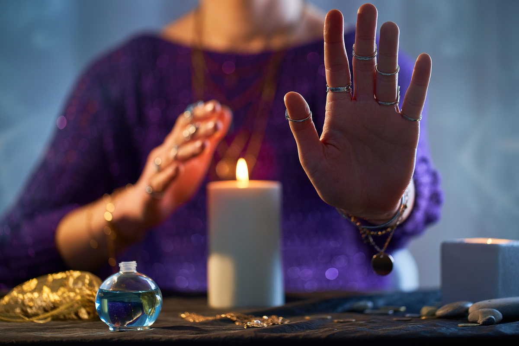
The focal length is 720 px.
Do you know how wide the glass bottle at 129,299 is? Give it in centimetres. Roughly is fine. Use a full sentence. -> The breadth of the glass bottle at 129,299 is about 5 cm.
Do you know how wide the white pillar candle at 244,242 is? Give it in centimetres. Roughly is fine. Use a full sentence. -> The breadth of the white pillar candle at 244,242 is about 7 cm.
Do you know how wide the beaded bracelet at 368,232 is? Give it in centimetres. Roughly is fine. Use a full sentence. -> The breadth of the beaded bracelet at 368,232 is about 6 cm.
Estimate the actual length of the jewelry on table at 238,319. Give it in centimetres. Roughly is fine. Use a full sentence. -> Lengthwise, the jewelry on table at 238,319 comes in at around 10 cm.
What's the physical length of the white pillar candle at 244,242? Give it in centimetres. Roughly is fine. Use a full sentence. -> The span of the white pillar candle at 244,242 along its longest direction is 15 cm.
real length of the grey pebble at 454,309? Give it in centimetres. Roughly is fine. Use a full sentence. -> Based on the photo, the length of the grey pebble at 454,309 is estimated at 3 cm.
How far from the camera would you say the grey pebble at 454,309 is? Give it in centimetres. Roughly is fine. Use a full sentence. -> Relative to the camera, the grey pebble at 454,309 sits at a depth of 62 cm.
